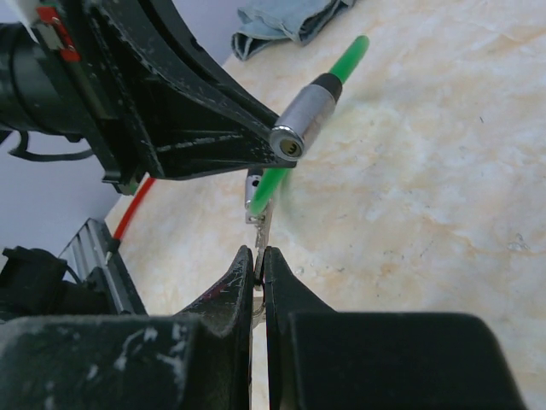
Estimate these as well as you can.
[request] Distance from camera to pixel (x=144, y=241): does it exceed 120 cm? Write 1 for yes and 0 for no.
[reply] 0
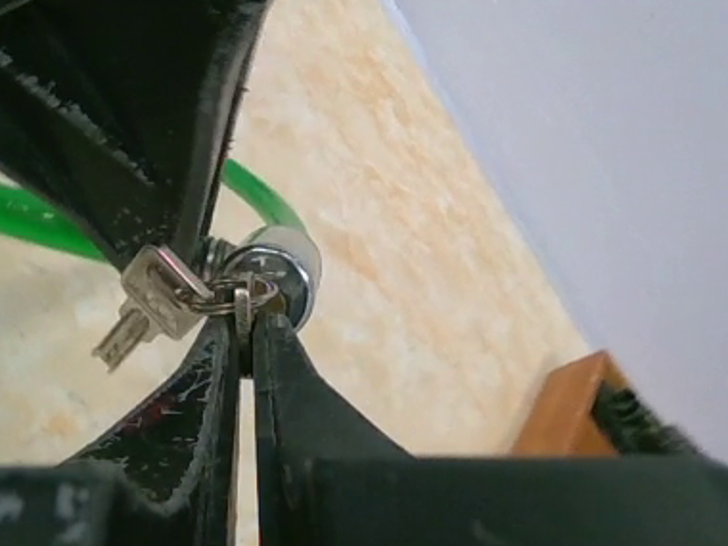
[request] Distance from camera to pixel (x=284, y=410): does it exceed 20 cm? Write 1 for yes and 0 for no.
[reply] 0
